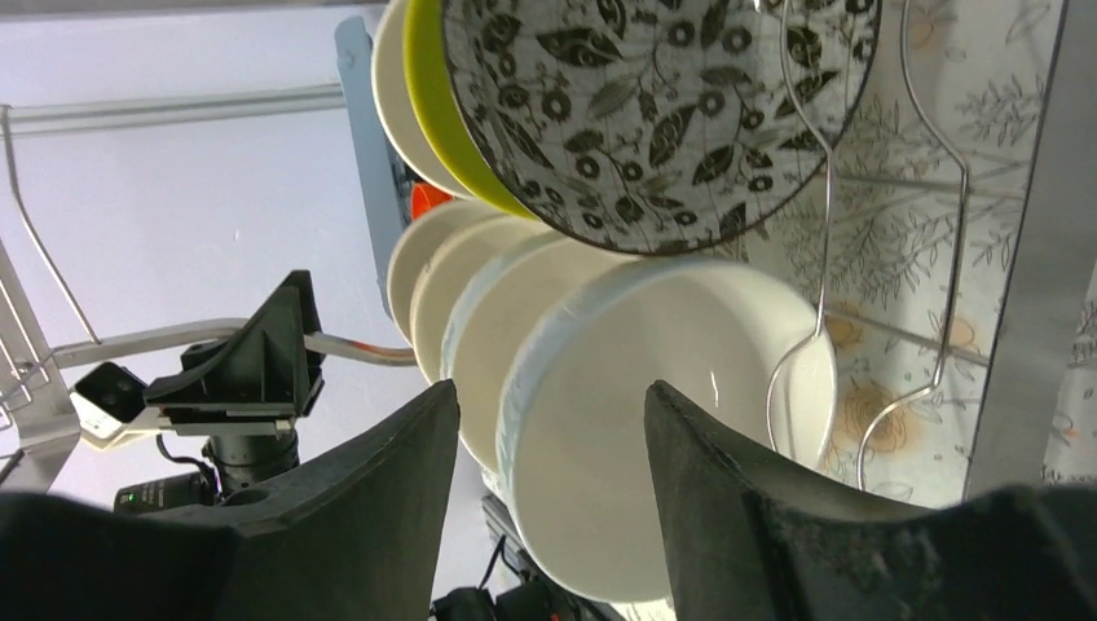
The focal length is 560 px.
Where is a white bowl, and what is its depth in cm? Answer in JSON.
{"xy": [691, 322], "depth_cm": 18.1}
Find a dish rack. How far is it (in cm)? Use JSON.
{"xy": [1053, 258], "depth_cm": 15.7}
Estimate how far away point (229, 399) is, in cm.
39.1
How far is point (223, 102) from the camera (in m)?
0.843
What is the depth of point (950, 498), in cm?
20.2
